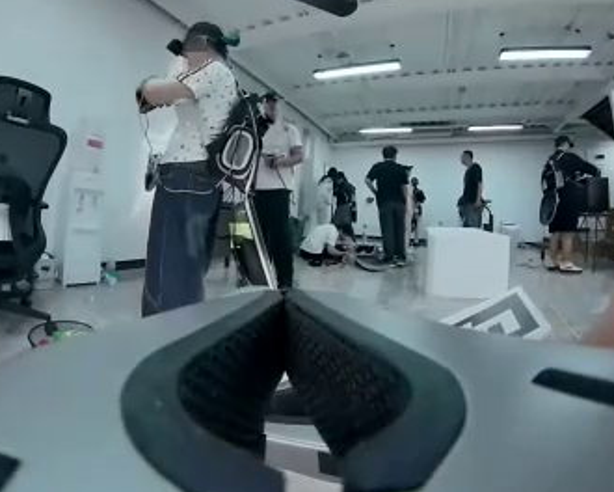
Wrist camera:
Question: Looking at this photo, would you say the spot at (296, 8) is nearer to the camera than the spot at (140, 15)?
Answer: No

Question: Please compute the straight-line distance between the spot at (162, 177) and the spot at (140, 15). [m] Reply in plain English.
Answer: From the spot at (162, 177) to the spot at (140, 15) it is 2.48 metres.

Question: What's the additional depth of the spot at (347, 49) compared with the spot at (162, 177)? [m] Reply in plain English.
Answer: The depth gap between the spot at (162, 177) and the farther spot at (347, 49) is 2.07 metres.

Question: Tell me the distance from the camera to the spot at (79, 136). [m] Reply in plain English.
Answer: As far as I can tell, the spot at (79, 136) is 1.82 metres from the camera.

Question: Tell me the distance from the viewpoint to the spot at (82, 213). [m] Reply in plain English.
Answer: The camera's distance to the spot at (82, 213) comes out to 1.87 metres.

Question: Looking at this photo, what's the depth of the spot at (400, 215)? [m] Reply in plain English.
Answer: The depth of the spot at (400, 215) is 3.66 metres.

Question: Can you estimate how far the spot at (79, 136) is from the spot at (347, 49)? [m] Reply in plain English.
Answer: The straight-line distance between the spot at (347, 49) and the spot at (79, 136) is 3.30 metres.

